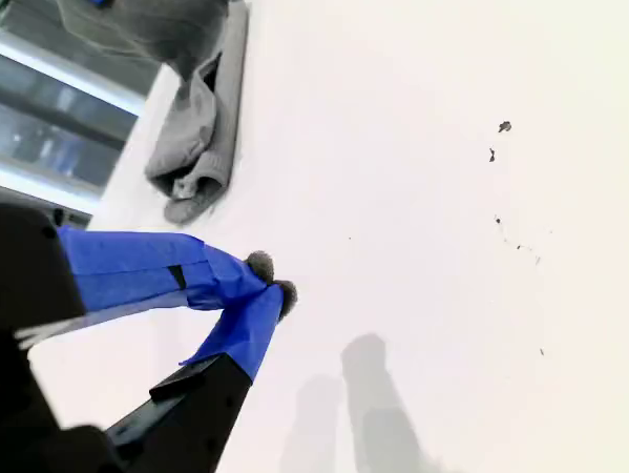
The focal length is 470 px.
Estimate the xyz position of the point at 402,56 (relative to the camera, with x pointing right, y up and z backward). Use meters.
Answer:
(0.036, 0.073, -0.194)

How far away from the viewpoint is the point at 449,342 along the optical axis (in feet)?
0.435

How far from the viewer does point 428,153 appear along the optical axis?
0.163m

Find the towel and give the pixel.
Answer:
[189,136]

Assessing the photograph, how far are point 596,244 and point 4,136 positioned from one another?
2.271m

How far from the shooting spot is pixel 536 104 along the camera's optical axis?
0.440ft

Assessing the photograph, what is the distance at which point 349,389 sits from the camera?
0.522ft

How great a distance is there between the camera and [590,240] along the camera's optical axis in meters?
0.110

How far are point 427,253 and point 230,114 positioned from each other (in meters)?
0.228

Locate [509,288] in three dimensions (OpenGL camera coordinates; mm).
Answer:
(50, -13, -123)

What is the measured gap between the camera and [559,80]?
0.428 feet

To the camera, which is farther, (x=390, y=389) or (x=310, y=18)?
(x=310, y=18)

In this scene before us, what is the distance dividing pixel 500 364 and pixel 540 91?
0.248ft

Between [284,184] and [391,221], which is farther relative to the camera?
[284,184]

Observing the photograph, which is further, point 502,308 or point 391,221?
point 391,221

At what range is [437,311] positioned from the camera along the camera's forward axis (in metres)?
0.139

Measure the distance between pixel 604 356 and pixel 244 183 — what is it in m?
0.221

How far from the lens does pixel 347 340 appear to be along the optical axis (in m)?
0.167
